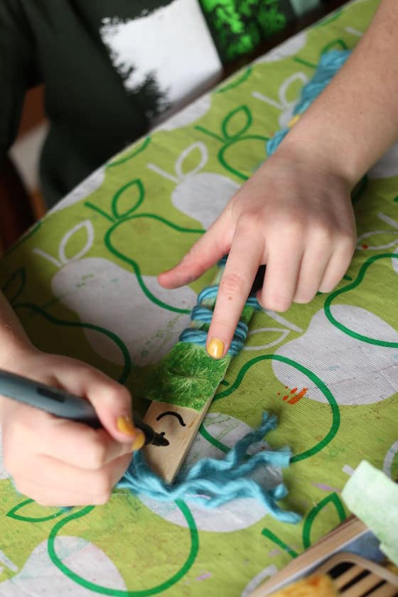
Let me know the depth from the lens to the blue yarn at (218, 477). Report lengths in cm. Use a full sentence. From the lens, the blue yarn at (218, 477) is about 51.5 cm away.
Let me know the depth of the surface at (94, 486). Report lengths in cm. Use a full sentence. From the lens, the surface at (94, 486) is about 49.6 cm away.
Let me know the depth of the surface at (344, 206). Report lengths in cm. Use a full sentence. From the lens, the surface at (344, 206) is about 58.7 cm away.
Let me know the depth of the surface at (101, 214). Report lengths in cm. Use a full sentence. From the lens, the surface at (101, 214) is about 67.1 cm away.
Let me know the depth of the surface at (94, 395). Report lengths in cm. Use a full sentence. From the lens, the surface at (94, 395) is about 49.5 cm away.
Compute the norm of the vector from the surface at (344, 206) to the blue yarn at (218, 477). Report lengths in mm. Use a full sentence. distance from the surface at (344, 206) to the blue yarn at (218, 477) is roughly 187 mm
